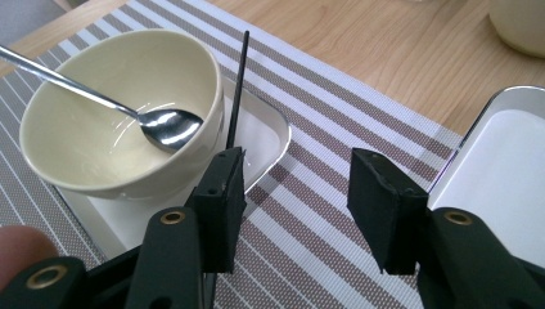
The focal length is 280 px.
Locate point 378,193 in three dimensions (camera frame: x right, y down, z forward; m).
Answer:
(0.031, 0.012, 0.082)

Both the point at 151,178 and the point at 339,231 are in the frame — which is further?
the point at 339,231

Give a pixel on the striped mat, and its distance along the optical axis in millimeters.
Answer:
(334, 129), 221 millimeters

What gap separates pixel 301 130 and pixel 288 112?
0.82 inches

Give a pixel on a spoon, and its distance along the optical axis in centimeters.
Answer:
[160,121], 19.7 centimeters

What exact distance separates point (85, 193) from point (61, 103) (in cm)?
7.9

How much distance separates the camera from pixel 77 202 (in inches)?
8.25

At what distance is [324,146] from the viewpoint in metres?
0.21

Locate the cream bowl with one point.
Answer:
(121, 121)

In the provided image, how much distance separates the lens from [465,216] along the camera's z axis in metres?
0.07

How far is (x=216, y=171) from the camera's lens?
8.8 cm

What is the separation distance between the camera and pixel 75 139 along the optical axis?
0.19 meters

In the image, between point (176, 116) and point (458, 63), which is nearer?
point (176, 116)

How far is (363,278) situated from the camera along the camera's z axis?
16.8 centimetres

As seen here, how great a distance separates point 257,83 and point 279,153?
83mm

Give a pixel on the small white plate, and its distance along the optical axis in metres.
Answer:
(264, 138), 0.221 metres

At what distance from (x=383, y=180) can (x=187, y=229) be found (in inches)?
2.18

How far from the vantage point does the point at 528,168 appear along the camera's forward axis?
0.19m

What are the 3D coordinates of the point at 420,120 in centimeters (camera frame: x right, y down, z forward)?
(11.7, -2.7, 21.8)

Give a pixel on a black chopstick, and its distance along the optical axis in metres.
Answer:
(237,90), 0.219 metres

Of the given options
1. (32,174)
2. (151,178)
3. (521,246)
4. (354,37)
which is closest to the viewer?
(151,178)

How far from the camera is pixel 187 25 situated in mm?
304
